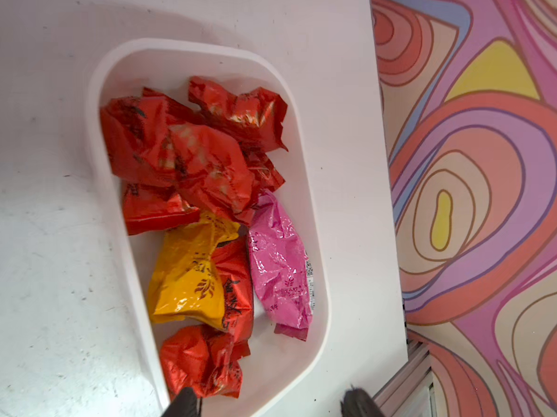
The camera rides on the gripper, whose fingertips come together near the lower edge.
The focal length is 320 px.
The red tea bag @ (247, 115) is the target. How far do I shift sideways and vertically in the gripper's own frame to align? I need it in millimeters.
Go 16 mm left and 53 mm up.
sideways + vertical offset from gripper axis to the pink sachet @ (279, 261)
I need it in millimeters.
Move 9 mm right and 66 mm down.
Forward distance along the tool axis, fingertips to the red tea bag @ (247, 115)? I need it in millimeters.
Still 185 mm.
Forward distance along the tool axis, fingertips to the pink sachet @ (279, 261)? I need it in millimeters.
Still 180 mm.
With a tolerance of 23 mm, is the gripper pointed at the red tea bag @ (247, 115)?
No
